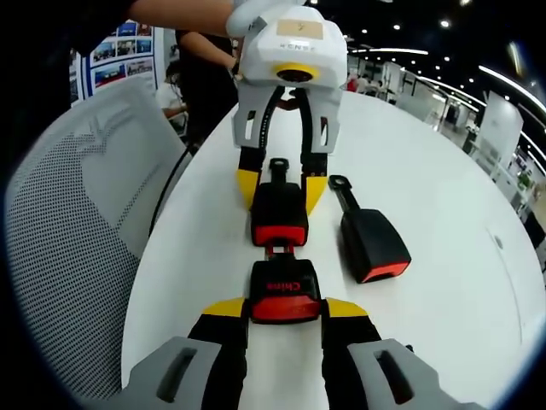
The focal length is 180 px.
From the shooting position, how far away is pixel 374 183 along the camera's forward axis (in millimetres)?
250

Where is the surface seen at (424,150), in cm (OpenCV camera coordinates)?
(44.4, -18.5, 39.7)

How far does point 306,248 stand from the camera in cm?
17.0

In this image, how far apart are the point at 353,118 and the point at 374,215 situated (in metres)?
0.496

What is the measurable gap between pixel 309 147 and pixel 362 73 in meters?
6.007

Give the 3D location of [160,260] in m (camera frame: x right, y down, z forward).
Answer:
(-0.120, 0.050, 0.151)

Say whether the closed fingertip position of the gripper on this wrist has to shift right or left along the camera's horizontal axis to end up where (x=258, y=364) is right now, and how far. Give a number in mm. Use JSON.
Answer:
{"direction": "left", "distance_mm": 19}

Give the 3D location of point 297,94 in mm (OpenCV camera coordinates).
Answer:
(18, -115, 151)

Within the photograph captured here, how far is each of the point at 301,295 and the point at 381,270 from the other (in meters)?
0.070

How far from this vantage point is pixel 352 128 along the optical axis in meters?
0.428

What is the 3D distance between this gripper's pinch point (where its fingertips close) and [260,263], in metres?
0.030

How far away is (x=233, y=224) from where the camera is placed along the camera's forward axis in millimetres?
188

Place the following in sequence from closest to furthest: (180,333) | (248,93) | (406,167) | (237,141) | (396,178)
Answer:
1. (180,333)
2. (248,93)
3. (237,141)
4. (396,178)
5. (406,167)

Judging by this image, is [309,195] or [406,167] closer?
[309,195]

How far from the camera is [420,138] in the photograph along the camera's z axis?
0.480 metres

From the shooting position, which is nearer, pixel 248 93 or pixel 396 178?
pixel 248 93

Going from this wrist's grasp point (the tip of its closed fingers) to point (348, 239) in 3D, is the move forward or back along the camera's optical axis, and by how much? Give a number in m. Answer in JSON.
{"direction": "forward", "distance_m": 0.032}

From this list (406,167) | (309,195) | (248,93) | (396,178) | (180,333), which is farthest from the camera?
(406,167)

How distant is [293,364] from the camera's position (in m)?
0.096

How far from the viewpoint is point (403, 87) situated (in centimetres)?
354.6

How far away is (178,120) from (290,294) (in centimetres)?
166.8

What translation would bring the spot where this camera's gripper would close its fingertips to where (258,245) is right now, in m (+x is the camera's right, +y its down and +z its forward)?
(-0.023, -0.030, 0.041)

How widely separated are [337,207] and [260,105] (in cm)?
14.2

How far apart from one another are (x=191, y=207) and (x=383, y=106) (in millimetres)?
1231

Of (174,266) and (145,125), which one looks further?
(145,125)

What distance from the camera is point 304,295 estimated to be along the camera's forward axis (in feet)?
0.349

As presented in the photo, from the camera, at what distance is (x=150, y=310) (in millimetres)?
113
